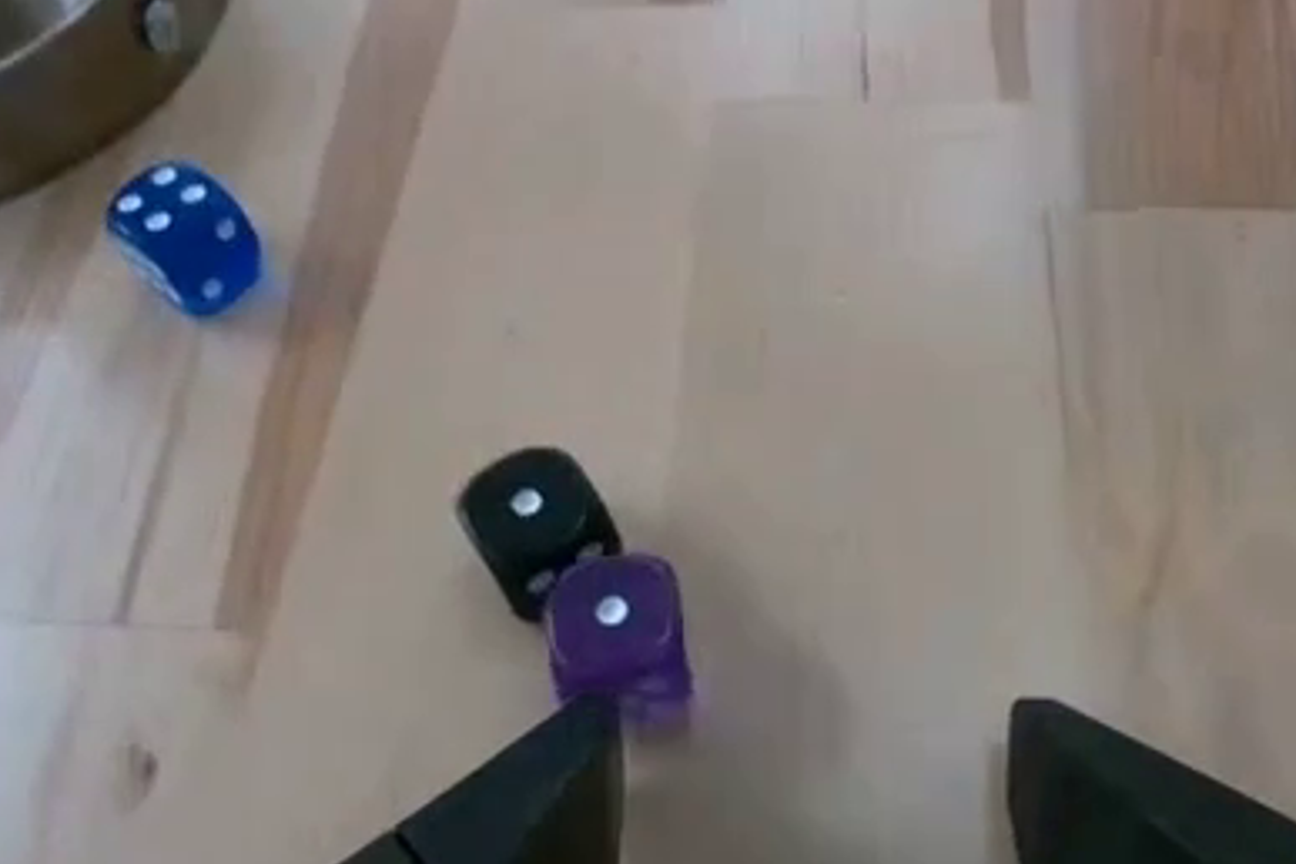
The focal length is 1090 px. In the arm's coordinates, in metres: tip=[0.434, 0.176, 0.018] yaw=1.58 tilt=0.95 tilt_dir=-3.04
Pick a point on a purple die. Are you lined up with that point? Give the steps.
Purple die: pixel (621, 637)
Going straight down, the gripper lands at: (817, 767)
Error right in the image ~ -0.018 m
Error up in the image ~ 0.008 m
Image right, in the arm's axes = (cos(yaw), sin(yaw)) = (cos(1.58), sin(1.58)) = (-0.009, 1.000)
Image up, in the arm's axes = (-sin(yaw), cos(yaw)) = (-1.000, -0.009)
Move = error right * image right + error up * image up = -0.018 * (-0.009, 1.000) + 0.008 * (-1.000, -0.009) = (-0.008, -0.018) m
New position = tip + move = (0.434, 0.176) + (-0.008, -0.018) = (0.426, 0.158) m
Length of the move = sqrt((-0.008)**2 + (-0.018)**2) = 0.01970 m
Lined up (within 0.02 m)? 0.01970 < 0.02, so yes
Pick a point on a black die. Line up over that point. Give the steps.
Black die: pixel (530, 527)
Going straight down, the gripper lands at: (817, 767)
Error right in the image ~ -0.027 m
Error up in the image ~ 0.020 m
Image right, in the arm's axes = (cos(yaw), sin(yaw)) = (cos(1.58), sin(1.58)) = (-0.009, 1.000)
Image up, in the arm's axes = (-sin(yaw), cos(yaw)) = (-1.000, -0.009)
Move = error right * image right + error up * image up = -0.027 * (-0.009, 1.000) + 0.020 * (-1.000, -0.009) = (-0.020, -0.027) m
New position = tip + move = (0.434, 0.176) + (-0.020, -0.027) = (0.414, 0.149) m
Length of the move = sqrt((-0.020)**2 + (-0.027)**2) = 0.034 m
Lined up before moving (within 0.02 m)? 0.034 >= 0.02, so no
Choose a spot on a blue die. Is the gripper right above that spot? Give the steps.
Blue die: pixel (185, 239)
Going straight down, the gripper lands at: (817, 767)
Error right in the image ~ -0.074 m
Error up in the image ~ 0.065 m
Image right, in the arm's axes = (cos(yaw), sin(yaw)) = (cos(1.58), sin(1.58)) = (-0.009, 1.000)
Image up, in the arm's axes = (-sin(yaw), cos(yaw)) = (-1.000, -0.009)
Move = error right * image right + error up * image up = -0.074 * (-0.009, 1.000) + 0.065 * (-1.000, -0.009) = (-0.064, -0.075) m
New position = tip + move = (0.434, 0.176) + (-0.064, -0.075) = (0.370, 0.101) m
Length of the move = sqrt((-0.064)**2 + (-0.075)**2) = 0.099 m
Lined up (within 0.02 m)? 0.099 >= 0.02, so no
